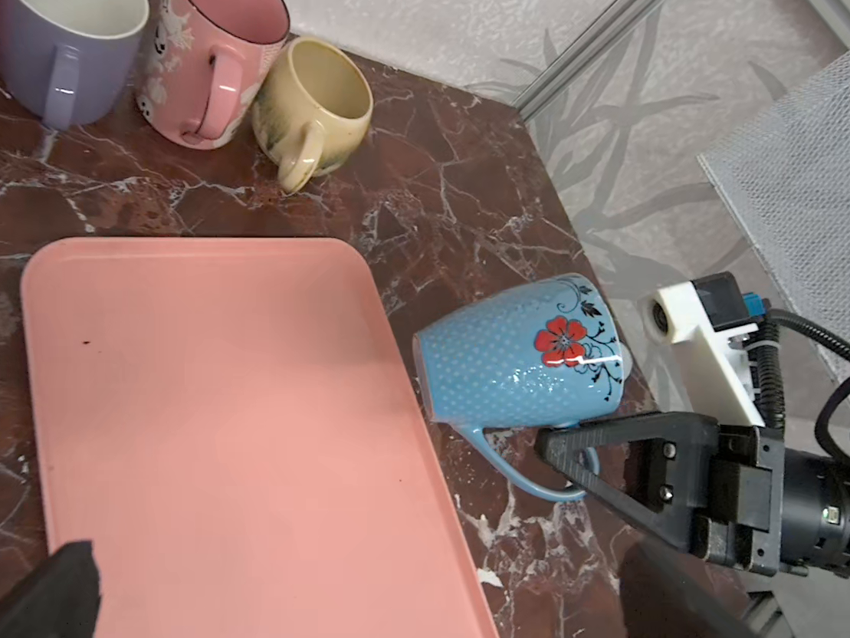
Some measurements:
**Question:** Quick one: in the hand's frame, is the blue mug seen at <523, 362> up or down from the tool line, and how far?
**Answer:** Go 7.3 centimetres down.

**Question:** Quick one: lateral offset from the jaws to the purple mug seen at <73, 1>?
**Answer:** It's 20.1 centimetres left.

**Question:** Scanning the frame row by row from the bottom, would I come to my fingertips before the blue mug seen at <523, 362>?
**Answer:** Yes.

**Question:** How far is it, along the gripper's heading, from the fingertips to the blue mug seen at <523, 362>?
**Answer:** 16.8 centimetres from the fingertips.

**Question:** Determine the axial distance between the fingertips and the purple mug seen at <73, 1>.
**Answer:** It's 35.0 centimetres.

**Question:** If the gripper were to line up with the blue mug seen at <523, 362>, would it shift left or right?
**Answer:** I'm going with right.

